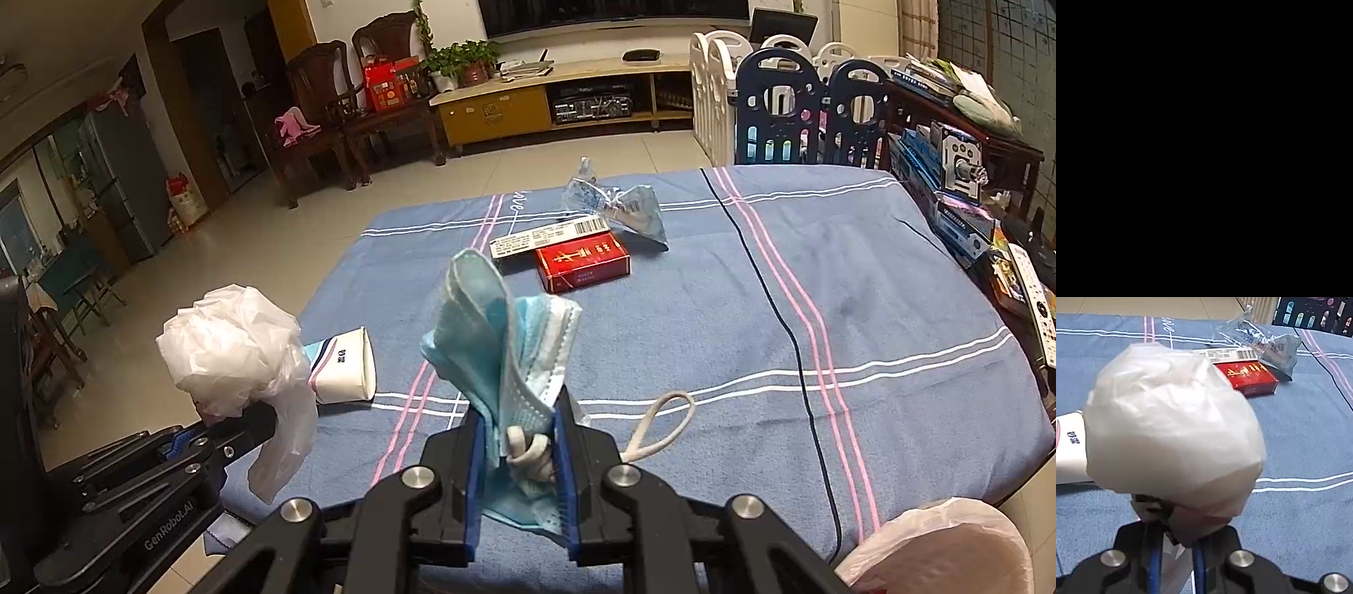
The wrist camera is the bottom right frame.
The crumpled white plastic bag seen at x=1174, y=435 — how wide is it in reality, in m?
Best guess: 0.051 m.
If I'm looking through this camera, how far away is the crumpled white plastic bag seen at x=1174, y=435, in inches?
It's roughly 2.8 in from the lens.
